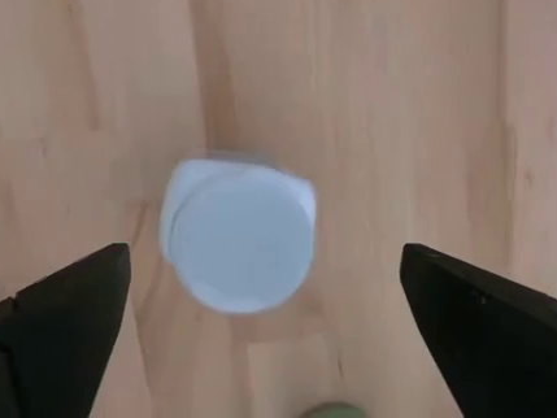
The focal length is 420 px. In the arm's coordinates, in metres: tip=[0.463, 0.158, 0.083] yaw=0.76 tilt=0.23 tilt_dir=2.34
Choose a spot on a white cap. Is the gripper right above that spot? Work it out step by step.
White cap: pixel (240, 236)
Spot straight below the gripper: (271, 258)
Error right in the image ≈ -0.009 m
Error up in the image ≈ 0.005 m
Image right, in the arm's axes = (cos(yaw), sin(yaw)) = (cos(0.76), sin(0.76)) = (0.725, 0.689)
Image up, in the arm's axes = (-sin(yaw), cos(yaw)) = (-0.689, 0.725)
Move = error right · image right + error up · image up = -0.009 · (0.725, 0.689) + 0.005 · (-0.689, 0.725) = (-0.010, -0.003) m
Goal = tip + move = (0.463, 0.158) + (-0.010, -0.003) = (0.453, 0.155) m
Length of the move = √((-0.010)² + (-0.003)²) = 0.010 m
Lined up (within 0.02 m)? 0.010 < 0.02, so yes
